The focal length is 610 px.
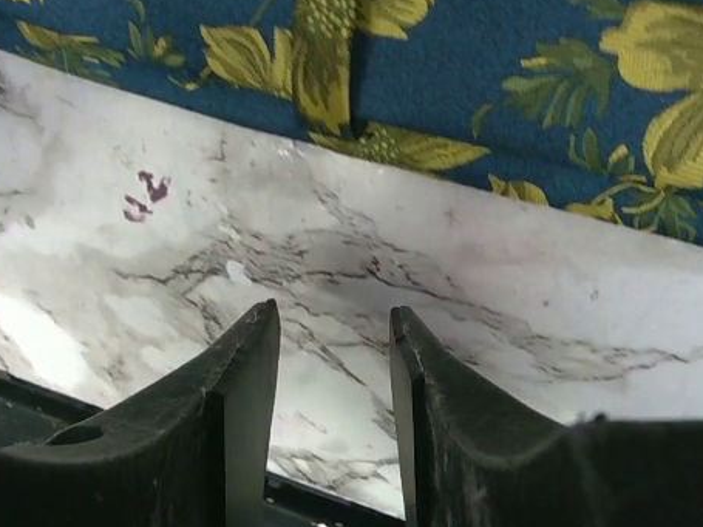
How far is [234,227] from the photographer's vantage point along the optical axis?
167 mm

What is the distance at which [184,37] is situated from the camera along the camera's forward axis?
0.441ft

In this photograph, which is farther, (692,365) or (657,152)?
(692,365)

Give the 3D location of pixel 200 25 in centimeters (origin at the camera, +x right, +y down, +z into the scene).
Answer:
(-3.3, -5.3, 13.2)

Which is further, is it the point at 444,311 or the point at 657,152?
the point at 444,311

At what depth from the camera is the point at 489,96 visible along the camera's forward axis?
4.69 inches

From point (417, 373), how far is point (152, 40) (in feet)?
0.321

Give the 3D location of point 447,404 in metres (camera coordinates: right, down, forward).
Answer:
(0.013, 0.020, 0.085)

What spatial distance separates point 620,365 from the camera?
0.145 m

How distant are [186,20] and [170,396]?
8.5 centimetres

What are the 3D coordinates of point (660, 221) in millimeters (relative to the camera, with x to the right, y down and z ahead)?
(64, -9, 124)

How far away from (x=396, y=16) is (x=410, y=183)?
40 millimetres

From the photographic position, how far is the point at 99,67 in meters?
0.151

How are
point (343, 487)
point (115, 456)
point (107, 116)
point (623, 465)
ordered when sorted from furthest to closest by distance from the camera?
point (343, 487), point (107, 116), point (115, 456), point (623, 465)

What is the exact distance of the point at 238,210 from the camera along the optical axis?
0.540 feet

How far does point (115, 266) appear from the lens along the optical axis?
190 millimetres

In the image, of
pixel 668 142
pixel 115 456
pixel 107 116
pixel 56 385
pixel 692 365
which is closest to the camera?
pixel 115 456

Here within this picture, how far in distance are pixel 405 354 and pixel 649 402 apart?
0.244ft

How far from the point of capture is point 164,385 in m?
0.096

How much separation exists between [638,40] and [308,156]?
0.077 meters

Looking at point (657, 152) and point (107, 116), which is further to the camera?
point (107, 116)

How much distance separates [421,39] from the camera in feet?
0.390

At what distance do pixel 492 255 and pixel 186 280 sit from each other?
0.091m
